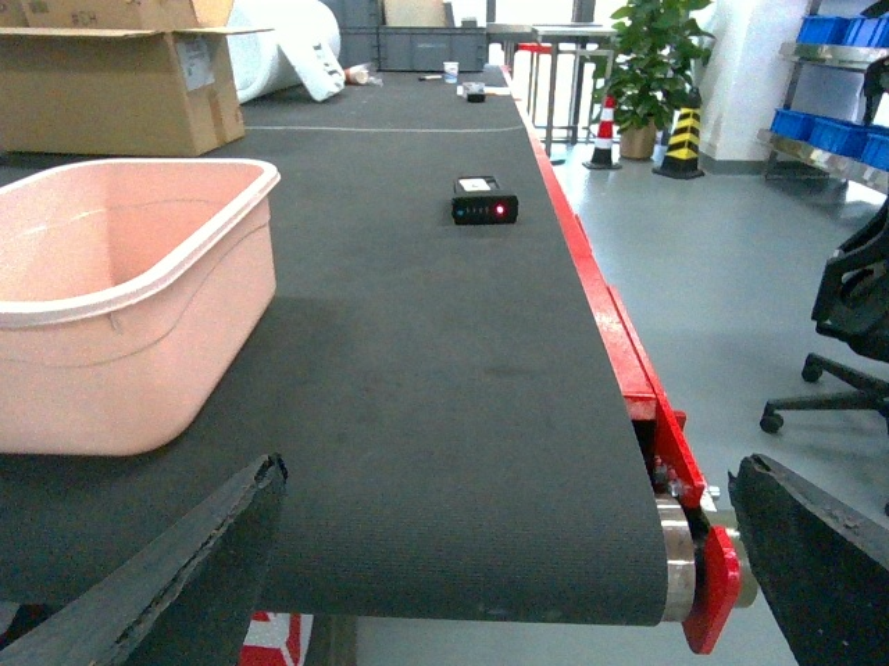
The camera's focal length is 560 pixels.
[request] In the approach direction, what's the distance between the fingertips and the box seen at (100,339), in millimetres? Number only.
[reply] 206
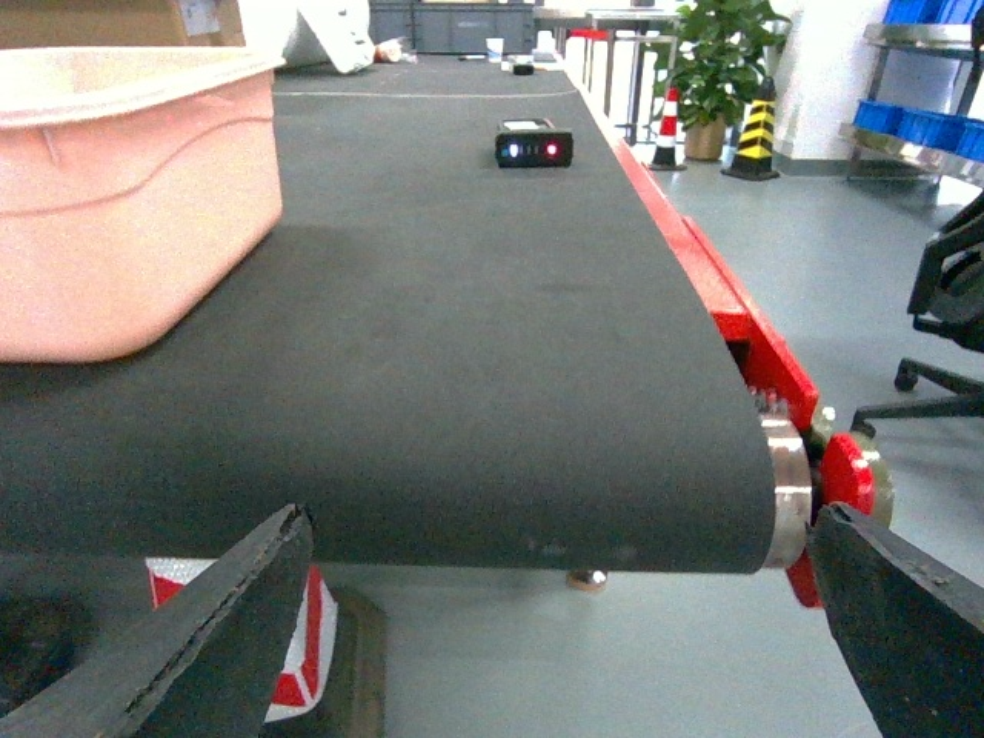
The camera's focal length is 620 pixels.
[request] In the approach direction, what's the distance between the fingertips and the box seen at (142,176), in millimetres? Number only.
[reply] 258
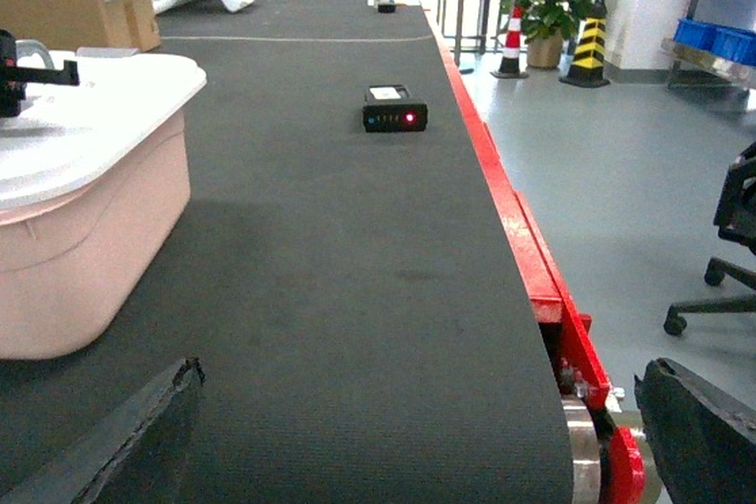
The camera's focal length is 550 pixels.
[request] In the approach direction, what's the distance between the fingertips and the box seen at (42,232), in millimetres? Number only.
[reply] 214
